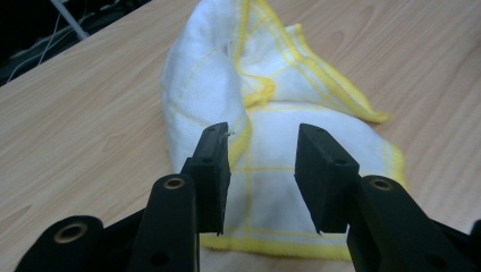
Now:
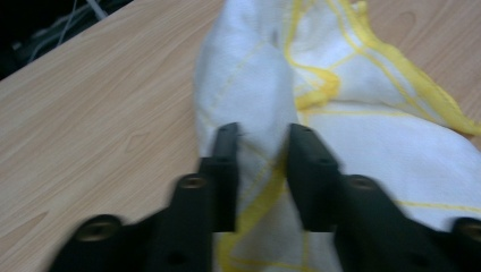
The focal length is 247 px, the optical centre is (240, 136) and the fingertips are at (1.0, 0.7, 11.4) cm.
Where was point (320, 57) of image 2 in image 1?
[263, 69]
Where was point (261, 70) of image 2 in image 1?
[215, 69]
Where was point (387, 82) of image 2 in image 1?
[307, 83]
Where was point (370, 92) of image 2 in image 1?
[297, 92]
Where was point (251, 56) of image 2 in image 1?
[207, 58]
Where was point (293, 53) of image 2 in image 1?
[242, 66]
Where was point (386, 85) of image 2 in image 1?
[307, 86]
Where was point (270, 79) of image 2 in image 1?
[222, 76]
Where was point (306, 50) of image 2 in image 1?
[253, 63]
